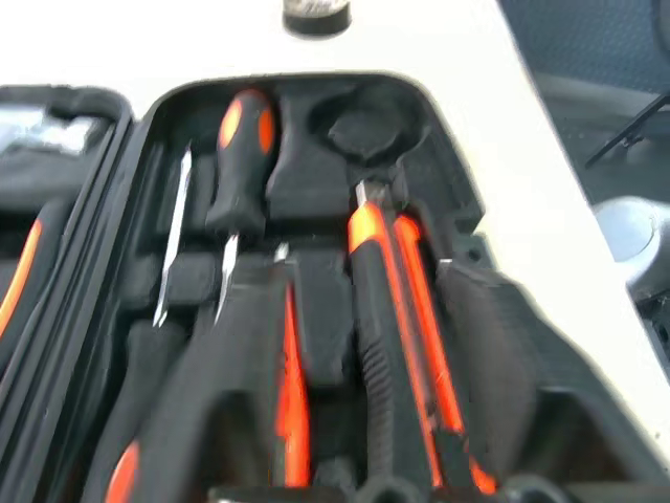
The actual distance between point column 318, row 471 and point column 394, row 310 is close to 2.0 inches.
The direct distance between point column 46, row 275 and point column 19, row 436 works out to 2.1 inches.
The straight-line distance between point column 101, row 440 and point column 265, row 178 is 4.4 inches.
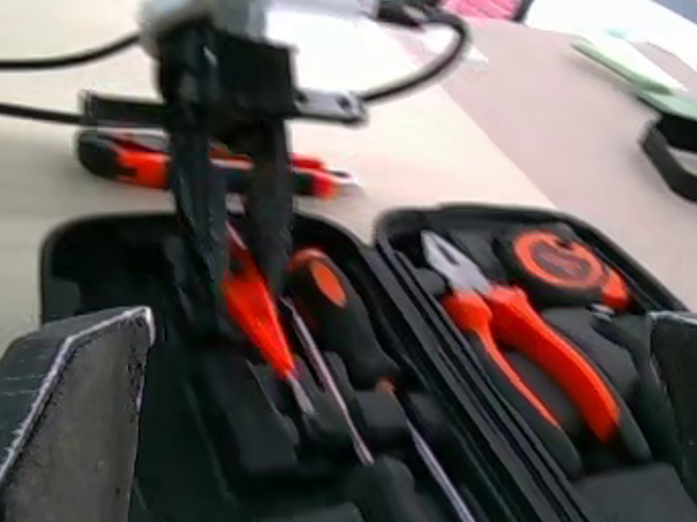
The actual distance between point column 169, row 29 and point column 639, row 165 is close to 17.3 inches.
The direct distance between point column 322, row 206 and point column 586, row 395 works out to 7.7 inches.
The straight-line distance between point column 618, row 449 and point column 265, row 175 is 6.8 inches.
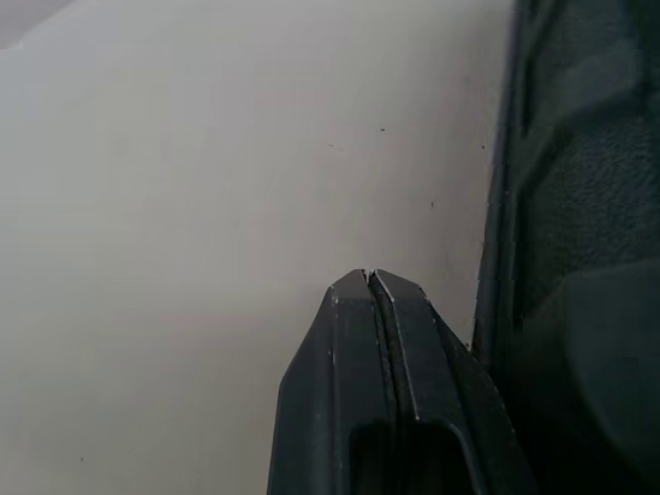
The actual distance between point column 280, row 430 and point column 421, row 250 is close to 2.8 inches.
The direct distance between point column 423, row 230 and point column 315, row 368 works out to 2.7 inches.
The straight-line distance between point column 521, row 304 and point column 281, row 246 is 2.4 inches.
